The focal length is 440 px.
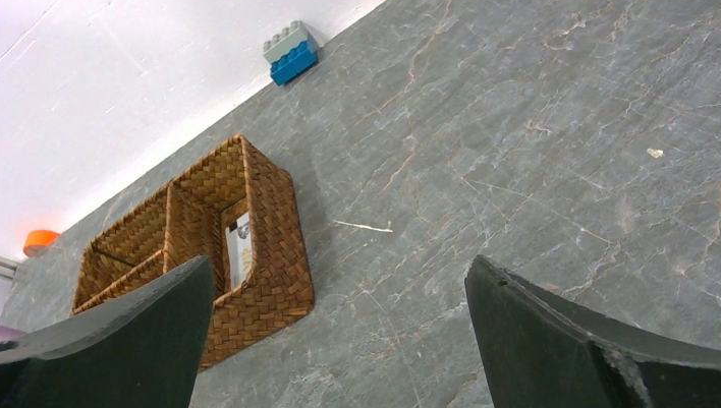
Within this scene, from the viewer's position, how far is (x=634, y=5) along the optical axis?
0.370m

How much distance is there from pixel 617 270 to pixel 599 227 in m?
0.032

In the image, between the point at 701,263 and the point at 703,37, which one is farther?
the point at 703,37

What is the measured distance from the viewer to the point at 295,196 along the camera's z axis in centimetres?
47.7

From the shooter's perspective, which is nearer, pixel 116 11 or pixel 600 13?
pixel 600 13

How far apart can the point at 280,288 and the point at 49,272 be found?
59.7 cm

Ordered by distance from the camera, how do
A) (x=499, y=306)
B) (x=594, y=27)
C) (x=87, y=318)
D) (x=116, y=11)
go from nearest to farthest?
(x=87, y=318), (x=499, y=306), (x=594, y=27), (x=116, y=11)

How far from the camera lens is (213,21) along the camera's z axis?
58.0 centimetres

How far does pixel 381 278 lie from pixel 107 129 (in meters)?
0.539

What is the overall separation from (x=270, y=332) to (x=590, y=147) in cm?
30.4

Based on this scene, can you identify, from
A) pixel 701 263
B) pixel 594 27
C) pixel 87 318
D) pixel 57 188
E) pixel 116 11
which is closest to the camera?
pixel 87 318

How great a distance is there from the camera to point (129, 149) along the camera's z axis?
2.309 feet

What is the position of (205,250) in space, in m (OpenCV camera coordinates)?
(-0.167, 0.051, 0.465)

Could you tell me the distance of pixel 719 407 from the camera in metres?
0.052

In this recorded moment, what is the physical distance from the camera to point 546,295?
0.353 feet

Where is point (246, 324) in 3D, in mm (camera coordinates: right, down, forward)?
(-99, 104, 375)

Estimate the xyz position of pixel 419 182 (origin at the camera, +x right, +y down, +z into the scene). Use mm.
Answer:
(52, -19, 397)

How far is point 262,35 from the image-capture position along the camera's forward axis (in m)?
0.605

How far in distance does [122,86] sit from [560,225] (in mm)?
603

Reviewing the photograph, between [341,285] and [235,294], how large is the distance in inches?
3.69

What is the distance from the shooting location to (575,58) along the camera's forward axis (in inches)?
14.77

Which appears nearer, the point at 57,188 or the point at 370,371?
the point at 370,371

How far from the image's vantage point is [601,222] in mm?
299
